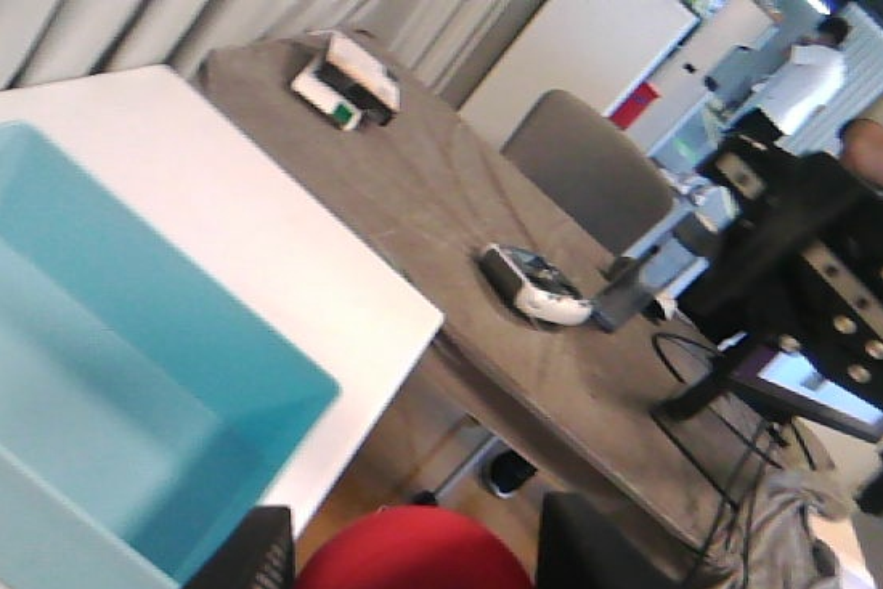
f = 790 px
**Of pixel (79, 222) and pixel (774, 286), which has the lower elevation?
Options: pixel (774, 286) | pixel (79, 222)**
pixel (79, 222)

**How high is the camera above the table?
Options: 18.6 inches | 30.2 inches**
18.6 inches

